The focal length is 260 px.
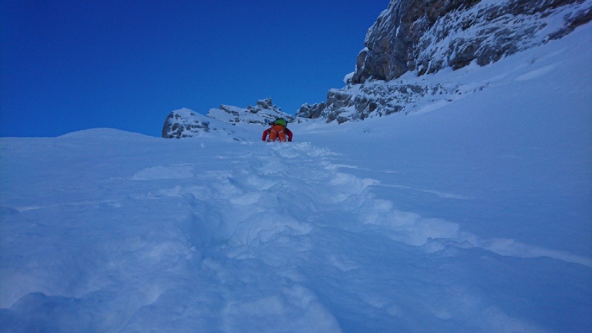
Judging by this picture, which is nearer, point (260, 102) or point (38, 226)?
point (38, 226)

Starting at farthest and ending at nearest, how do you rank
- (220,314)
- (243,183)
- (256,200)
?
(243,183), (256,200), (220,314)

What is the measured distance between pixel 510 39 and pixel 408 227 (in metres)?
21.4

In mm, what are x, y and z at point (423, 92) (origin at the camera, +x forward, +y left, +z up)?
(18562, -9217, 5384)

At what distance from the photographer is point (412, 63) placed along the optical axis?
2859 centimetres

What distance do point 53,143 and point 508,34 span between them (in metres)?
24.1

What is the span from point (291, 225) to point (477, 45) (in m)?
23.5

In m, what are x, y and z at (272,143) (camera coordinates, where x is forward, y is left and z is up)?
(10.04, 0.91, 0.89)

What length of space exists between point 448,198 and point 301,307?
184 cm

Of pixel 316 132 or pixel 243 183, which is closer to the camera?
pixel 243 183

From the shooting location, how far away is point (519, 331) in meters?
1.03

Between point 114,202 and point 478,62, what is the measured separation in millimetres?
23109

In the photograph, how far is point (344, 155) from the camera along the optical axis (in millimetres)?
6055

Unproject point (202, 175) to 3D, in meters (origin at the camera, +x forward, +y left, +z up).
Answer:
(3.66, 1.33, -0.13)

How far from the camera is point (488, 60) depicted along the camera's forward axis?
1755 centimetres

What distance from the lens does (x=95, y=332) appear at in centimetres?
118

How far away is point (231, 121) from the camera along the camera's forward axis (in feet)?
169

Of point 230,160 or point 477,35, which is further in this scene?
point 477,35

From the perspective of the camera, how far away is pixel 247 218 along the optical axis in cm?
238

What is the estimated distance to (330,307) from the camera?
127 centimetres

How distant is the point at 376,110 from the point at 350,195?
811 inches

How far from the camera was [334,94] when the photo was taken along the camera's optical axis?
1292 inches

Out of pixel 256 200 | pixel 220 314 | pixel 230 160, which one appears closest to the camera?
pixel 220 314
